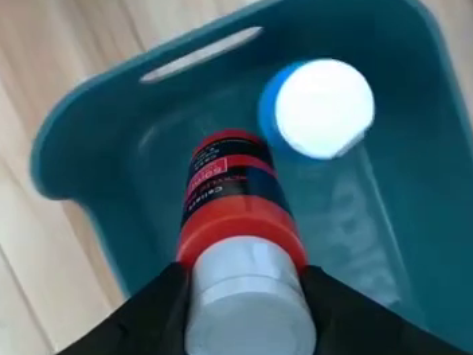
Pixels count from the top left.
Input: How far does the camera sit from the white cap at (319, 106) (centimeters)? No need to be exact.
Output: 11 centimeters
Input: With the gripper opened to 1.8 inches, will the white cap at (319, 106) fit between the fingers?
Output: Yes
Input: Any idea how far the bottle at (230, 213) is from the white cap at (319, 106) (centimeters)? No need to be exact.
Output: 4 centimeters
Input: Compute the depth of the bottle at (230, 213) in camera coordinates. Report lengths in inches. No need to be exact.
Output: 4 inches
